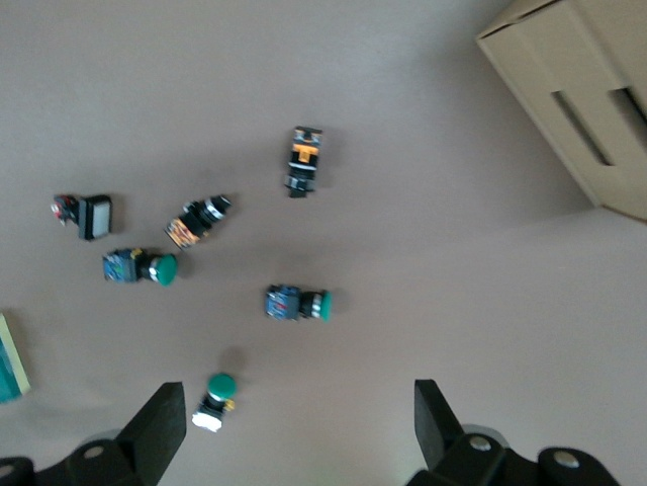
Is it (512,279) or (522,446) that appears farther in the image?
(522,446)

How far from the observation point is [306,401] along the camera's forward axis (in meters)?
0.56

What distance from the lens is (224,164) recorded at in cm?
44.9

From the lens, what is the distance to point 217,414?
0.54 meters

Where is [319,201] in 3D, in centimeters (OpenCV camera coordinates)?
(-0.7, -5.0, 46.0)

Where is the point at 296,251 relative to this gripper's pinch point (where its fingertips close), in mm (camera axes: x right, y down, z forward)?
(-25, -51, 318)

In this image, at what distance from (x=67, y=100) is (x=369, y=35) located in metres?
0.34

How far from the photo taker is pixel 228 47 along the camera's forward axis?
1.339ft

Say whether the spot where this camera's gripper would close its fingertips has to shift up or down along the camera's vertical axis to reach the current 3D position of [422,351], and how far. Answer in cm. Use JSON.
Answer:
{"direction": "down", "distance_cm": 8.4}

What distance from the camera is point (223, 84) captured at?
1.381 feet

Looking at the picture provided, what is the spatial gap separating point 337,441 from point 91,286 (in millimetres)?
408

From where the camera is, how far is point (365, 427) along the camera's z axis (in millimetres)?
569

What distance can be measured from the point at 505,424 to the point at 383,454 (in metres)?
0.18

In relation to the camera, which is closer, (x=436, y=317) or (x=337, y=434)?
(x=436, y=317)

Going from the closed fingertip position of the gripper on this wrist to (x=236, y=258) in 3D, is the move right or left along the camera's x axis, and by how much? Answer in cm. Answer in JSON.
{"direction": "left", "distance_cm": 10.1}

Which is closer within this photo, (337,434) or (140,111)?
(140,111)

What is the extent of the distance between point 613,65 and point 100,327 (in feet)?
2.00

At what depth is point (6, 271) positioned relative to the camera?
50.4 cm

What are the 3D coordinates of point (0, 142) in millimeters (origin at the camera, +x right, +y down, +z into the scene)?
(-377, -118, 449)

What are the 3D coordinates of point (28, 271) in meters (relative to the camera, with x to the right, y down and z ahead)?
(-0.386, 0.035, 0.503)

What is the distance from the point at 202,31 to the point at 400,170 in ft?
0.84

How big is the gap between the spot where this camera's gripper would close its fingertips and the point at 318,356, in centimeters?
37.9

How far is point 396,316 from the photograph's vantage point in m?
0.51

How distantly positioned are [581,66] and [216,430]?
24.12 inches

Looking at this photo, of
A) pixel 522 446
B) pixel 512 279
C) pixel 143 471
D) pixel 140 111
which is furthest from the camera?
pixel 522 446

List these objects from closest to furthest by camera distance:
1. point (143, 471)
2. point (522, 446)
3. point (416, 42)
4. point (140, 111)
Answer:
point (143, 471)
point (416, 42)
point (140, 111)
point (522, 446)

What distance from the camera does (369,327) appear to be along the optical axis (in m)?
0.51
